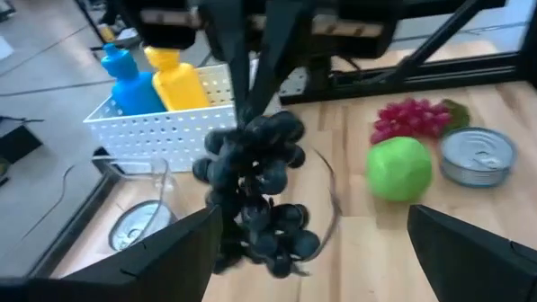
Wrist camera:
- If something is placed just left of the yellow bottle @ <176, 82> in the picture, is it on the side of the yellow bottle @ <176, 82> that faces the green apple?
= no
- On which side should I place a label so it stays clear of the green apple, right or left?
= left
- To close the sideways distance to the yellow bottle @ <176, 82>, should the arm shift left or right as seen by the wrist camera?
= left
